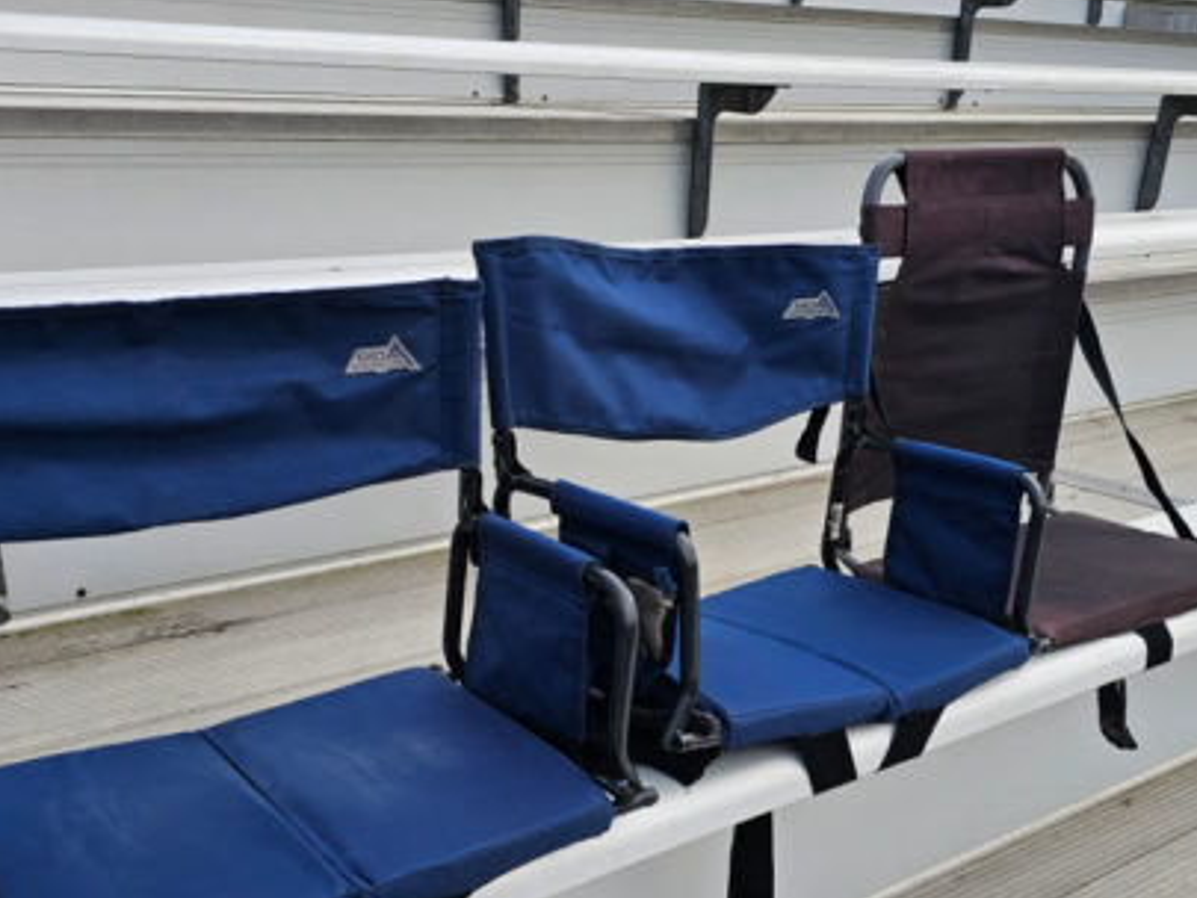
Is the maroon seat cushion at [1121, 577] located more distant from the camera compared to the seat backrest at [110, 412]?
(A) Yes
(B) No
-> (A)
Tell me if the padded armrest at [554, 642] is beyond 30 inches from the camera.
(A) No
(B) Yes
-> (B)
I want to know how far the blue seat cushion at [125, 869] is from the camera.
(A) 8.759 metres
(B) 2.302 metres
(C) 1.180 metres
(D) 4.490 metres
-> (C)
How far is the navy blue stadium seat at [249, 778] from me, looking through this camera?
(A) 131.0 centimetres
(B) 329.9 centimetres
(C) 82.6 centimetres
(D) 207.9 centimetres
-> (A)
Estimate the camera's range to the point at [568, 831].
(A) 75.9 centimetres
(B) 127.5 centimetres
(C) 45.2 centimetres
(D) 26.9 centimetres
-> (B)
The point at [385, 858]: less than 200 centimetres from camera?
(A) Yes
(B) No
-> (A)
